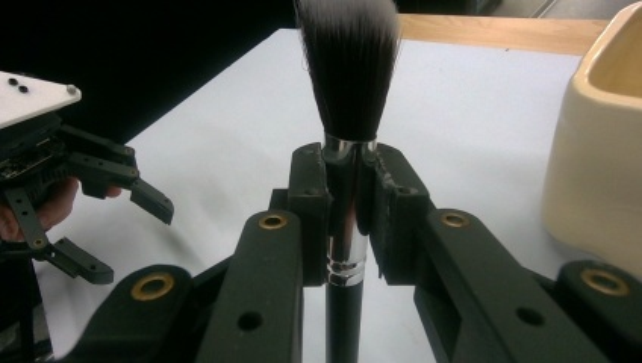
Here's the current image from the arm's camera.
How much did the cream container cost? Can't tell from the photo
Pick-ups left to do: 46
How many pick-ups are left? There are 46 pick-ups left.
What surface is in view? A white tabletop with a wooden edge
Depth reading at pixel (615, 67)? 16.8 centimetres
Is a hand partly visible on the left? Yes, part of a hand is visible on the left.
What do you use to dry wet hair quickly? A hair dryer
